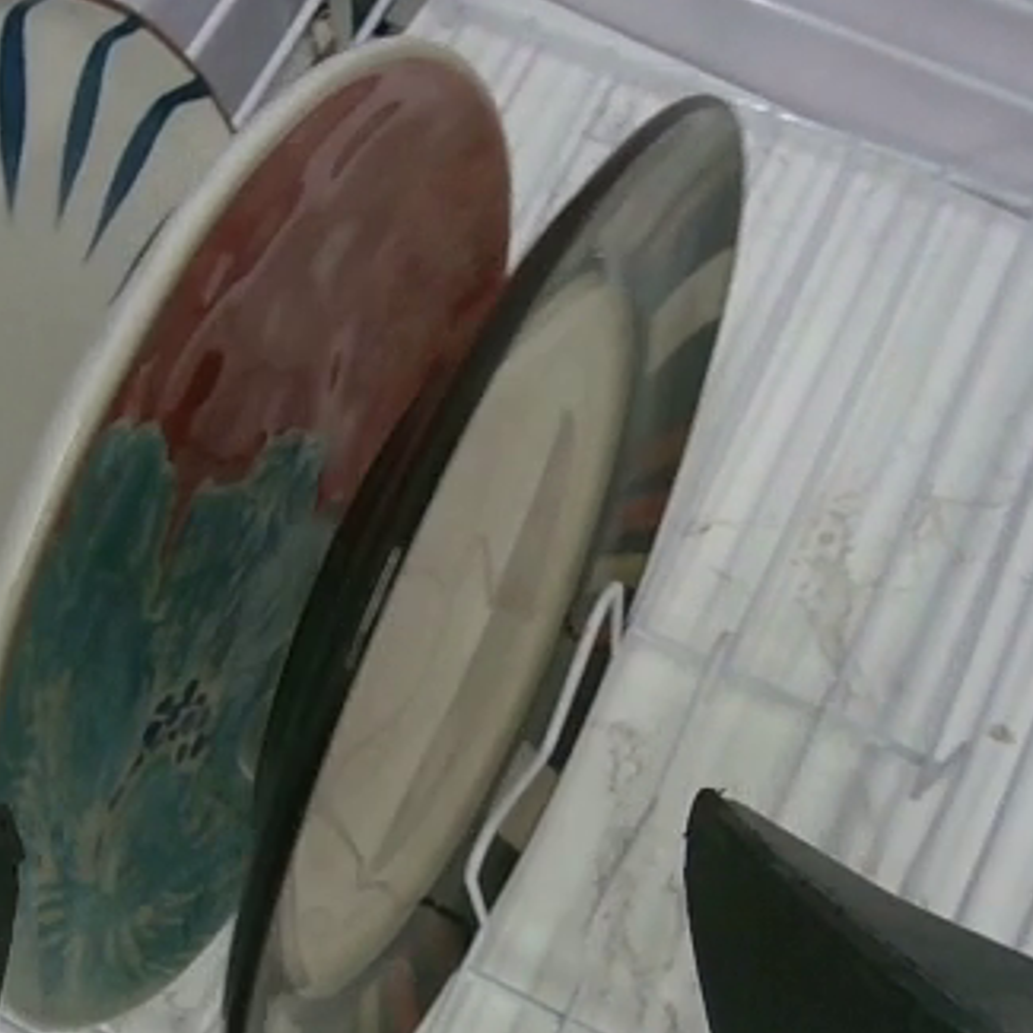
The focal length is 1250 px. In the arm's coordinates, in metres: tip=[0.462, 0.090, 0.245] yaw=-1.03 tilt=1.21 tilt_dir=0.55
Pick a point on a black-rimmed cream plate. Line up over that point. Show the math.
Black-rimmed cream plate: pixel (487, 586)
Spot straight below the gripper: (368, 965)
Offset right in the picture: about 0.027 m
Offset up in the picture: about 0.078 m
Picture right, in the arm's axes = (cos(yaw), sin(yaw)) = (cos(-1.03), sin(-1.03)) = (0.515, -0.857)
Picture up, in the arm's axes = (-sin(yaw), cos(yaw)) = (0.857, 0.515)
Move = offset right * picture right + offset up * picture up = 0.027 * (0.515, -0.857) + 0.078 * (0.857, 0.515) = (0.081, 0.017) m
Goal = tip + move = (0.462, 0.090) + (0.081, 0.017) = (0.543, 0.107) m
Distance to move = sqrt(0.081^2 + 0.017^2) = 0.083 m
Lined up to begin with (within 0.02 m)? 0.083 >= 0.02, so no
